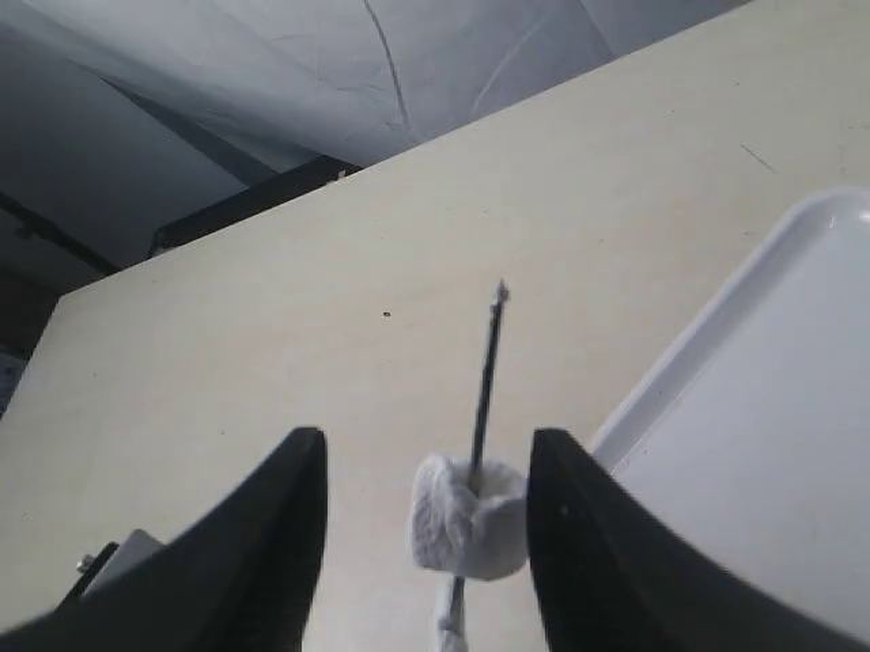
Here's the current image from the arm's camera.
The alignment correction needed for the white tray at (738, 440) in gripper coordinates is 6 in to the right and 4 in down.
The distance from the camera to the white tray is 12 in.
